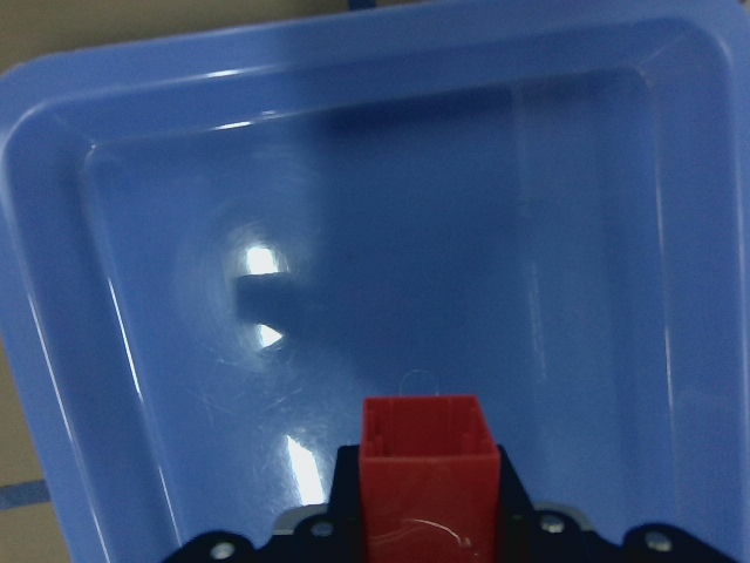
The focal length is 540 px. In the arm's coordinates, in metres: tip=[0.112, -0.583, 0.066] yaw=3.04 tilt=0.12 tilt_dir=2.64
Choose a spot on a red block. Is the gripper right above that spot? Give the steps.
Red block: at (430, 475)
Going straight down, the gripper lands at: (390, 394)
Error right in the image ≈ -0.003 m
Error up in the image ≈ 0.019 m, ignoring height (the point only appears below the landing spot because of the viewpoint)
Image right, in the arm's axes = (cos(yaw), sin(yaw)) = (cos(3.04), sin(3.04)) = (-0.995, 0.101)
Image up, in the arm's axes = (-sin(yaw), cos(yaw)) = (-0.101, -0.995)
Move = error right · image right + error up · image up = -0.003 · (-0.995, 0.101) + 0.019 · (-0.101, -0.995) = (0.001, -0.019) m
Target = tip + move = (0.112, -0.583) + (0.001, -0.019) = (0.113, -0.602) m
Length of the move = √(0.001² + (-0.019)²) = 0.019 m
Lined up (within 0.02 m)? 0.019 < 0.02, so yes
